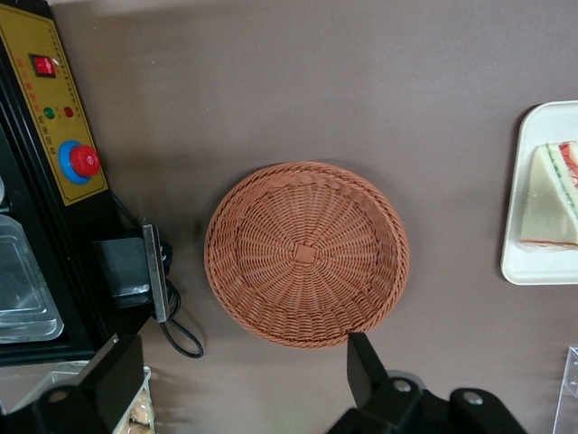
If I flick the sandwich sideways toward whichever left-or-right border of the image is farthest, does it go left or right?
left
Gust hitting the sandwich on its outward-facing side: would it move left or right in the photo?
left
